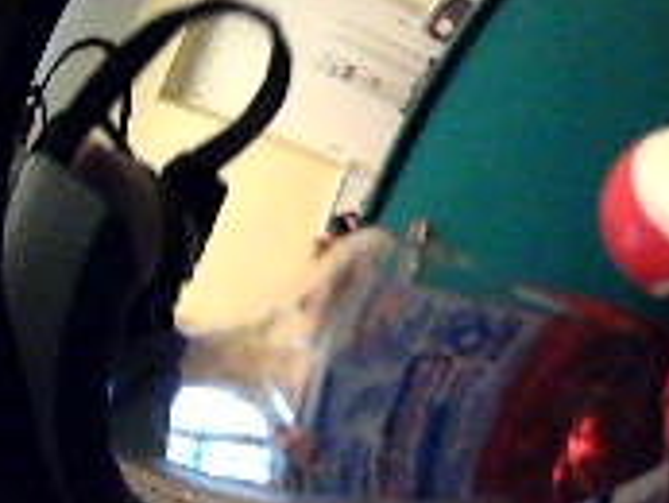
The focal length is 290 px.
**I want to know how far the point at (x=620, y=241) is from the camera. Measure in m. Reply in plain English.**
Close to 0.062 m.

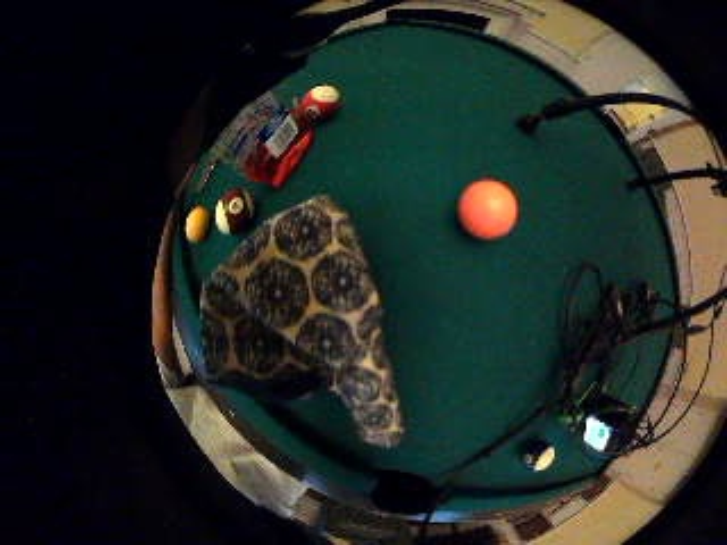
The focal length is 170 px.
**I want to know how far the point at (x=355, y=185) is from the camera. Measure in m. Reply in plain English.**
Close to 0.184 m.

